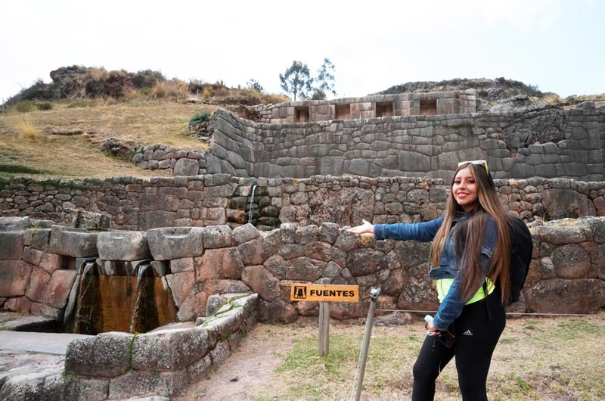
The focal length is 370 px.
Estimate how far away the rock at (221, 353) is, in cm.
346.9
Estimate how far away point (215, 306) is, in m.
4.30
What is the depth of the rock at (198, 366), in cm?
316.0
